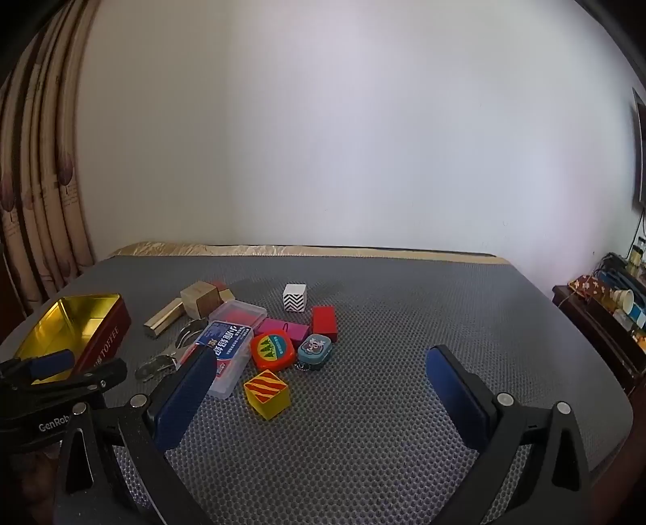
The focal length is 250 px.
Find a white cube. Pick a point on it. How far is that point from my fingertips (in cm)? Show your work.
Where the fingertips would meet: pixel (325, 342), depth ~ 12.9 cm
White cube: pixel (294, 296), depth ~ 37.0 cm
Forward = object depth - fingertip depth = 37.0 - 12.9 = 24.1 cm
Right of the fingertips ~ -4.3 cm
Down from the fingertips ~ -0.3 cm
Total distance = sqrt(forward**2 + right**2 + down**2) = sqrt(24.1**2 + (-4.3)**2 + (-0.3)**2) = 24.5 cm
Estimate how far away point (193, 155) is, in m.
0.52
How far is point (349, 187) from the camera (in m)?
0.55
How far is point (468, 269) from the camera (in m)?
0.53
